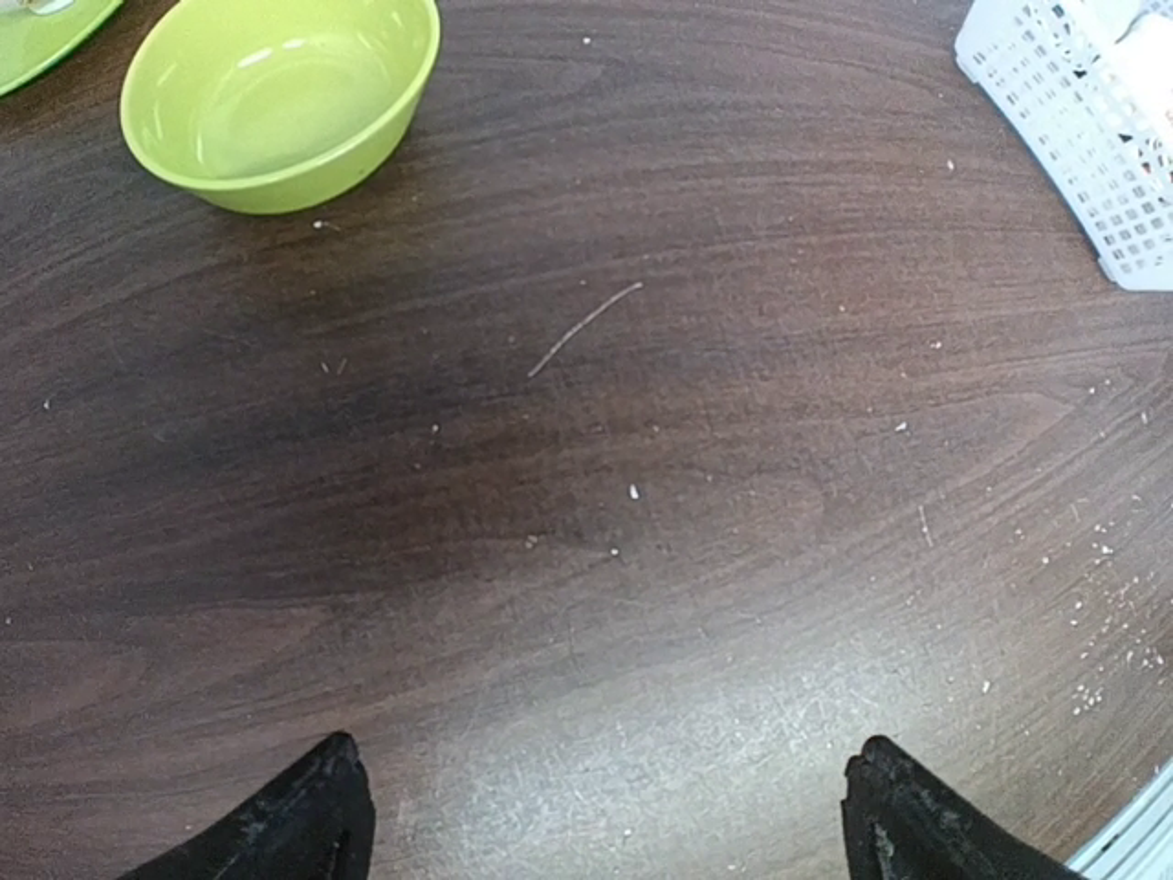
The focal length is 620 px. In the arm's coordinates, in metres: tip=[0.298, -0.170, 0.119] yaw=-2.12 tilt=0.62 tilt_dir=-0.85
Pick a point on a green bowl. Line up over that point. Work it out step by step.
Green bowl: at (266, 105)
Where the gripper would land: (540, 666)
Error right in the picture ≈ -0.119 m
Error up in the picture ≈ 0.204 m
Picture right, in the arm's axes = (cos(yaw), sin(yaw)) = (cos(-2.12), sin(-2.12)) = (-0.522, -0.853)
Picture up, in the arm's axes = (-sin(yaw), cos(yaw)) = (0.853, -0.522)
Move = error right × picture right + error up × picture up = -0.119 × (-0.522, -0.853) + 0.204 × (0.853, -0.522) = (0.236, -0.005) m
New position = tip + move = (0.298, -0.170) + (0.236, -0.005) = (0.534, -0.175) m
Distance to move = √(0.236² + (-0.005)²) = 0.236 m
Already lined up (within 0.02 m)? 0.236 ≥ 0.02, so no
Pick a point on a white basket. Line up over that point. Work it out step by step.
White basket: at (1040, 55)
Where the gripper would land: (540, 666)
Error right in the picture ≈ 0.256 m
Error up in the picture ≈ 0.300 m
Picture right, in the arm's axes = (cos(yaw), sin(yaw)) = (cos(-2.12), sin(-2.12)) = (-0.522, -0.853)
Picture up, in the arm's axes = (-sin(yaw), cos(yaw)) = (0.853, -0.522)
Move = error right × picture right + error up × picture up = 0.256 × (-0.522, -0.853) + 0.300 × (0.853, -0.522) = (0.122, -0.375) m
New position = tip + move = (0.298, -0.170) + (0.122, -0.375) = (0.420, -0.545) m
Distance to move = √(0.122² + (-0.375)²) = 0.394 m
Already lined up (within 0.02 m)? 0.394 ≥ 0.02, so no
